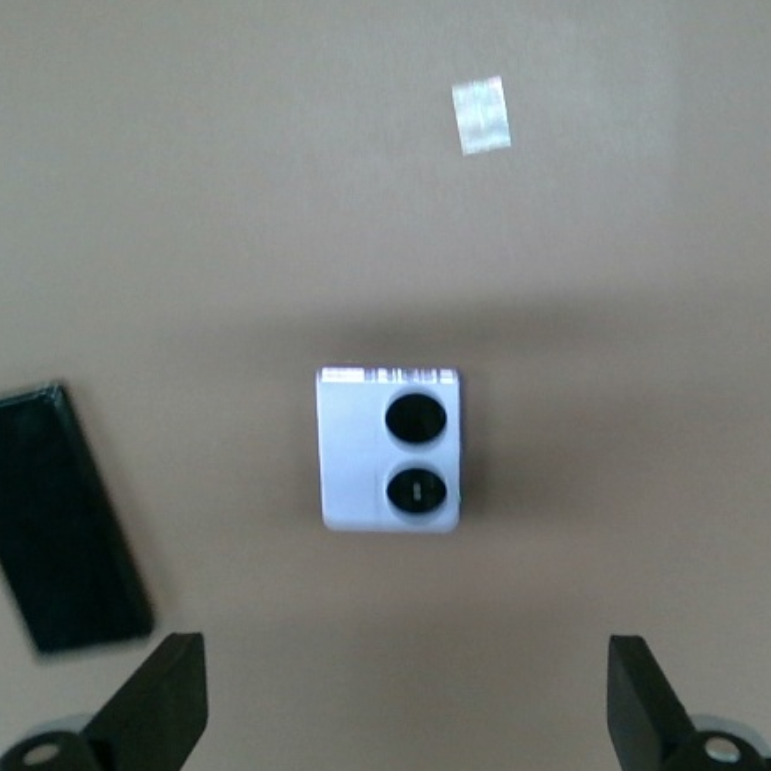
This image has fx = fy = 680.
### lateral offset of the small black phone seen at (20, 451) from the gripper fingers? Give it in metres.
I'd say 0.224 meters to the left.

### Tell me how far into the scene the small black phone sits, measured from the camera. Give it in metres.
That's 0.367 meters.

